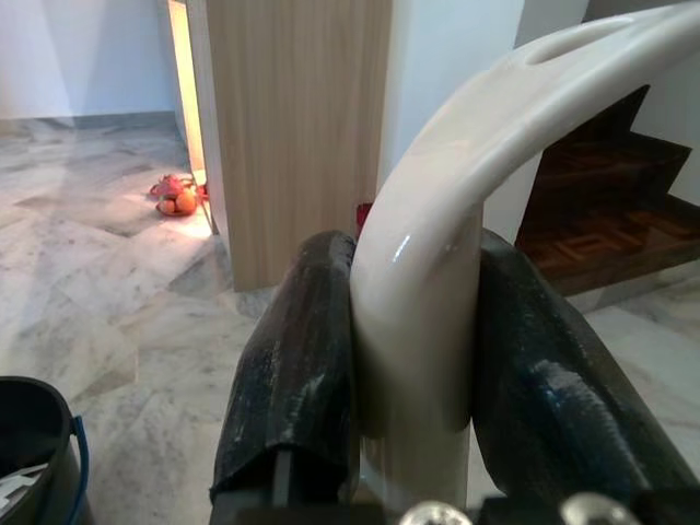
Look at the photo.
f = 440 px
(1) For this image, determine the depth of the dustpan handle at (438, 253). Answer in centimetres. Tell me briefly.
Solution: The distance from the camera to the dustpan handle at (438, 253) is 5.8cm.
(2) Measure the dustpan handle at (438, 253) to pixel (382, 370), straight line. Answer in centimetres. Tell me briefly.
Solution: The dustpan handle at (438, 253) and pixel (382, 370) are 2.1cm apart.
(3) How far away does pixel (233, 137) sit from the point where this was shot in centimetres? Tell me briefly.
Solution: In camera coordinates, pixel (233, 137) has a depth of 107.9cm.
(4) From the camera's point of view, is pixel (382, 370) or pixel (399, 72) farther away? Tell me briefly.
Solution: Between pixel (399, 72) and pixel (382, 370), the greater distance from the camera belongs to pixel (399, 72).
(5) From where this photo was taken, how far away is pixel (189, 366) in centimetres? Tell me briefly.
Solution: Relative to the camera, pixel (189, 366) sits at a depth of 106.3cm.
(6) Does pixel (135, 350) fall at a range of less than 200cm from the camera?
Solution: yes
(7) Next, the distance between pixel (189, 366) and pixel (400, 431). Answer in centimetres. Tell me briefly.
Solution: The actual distance between pixel (189, 366) and pixel (400, 431) is close to 109.7cm.
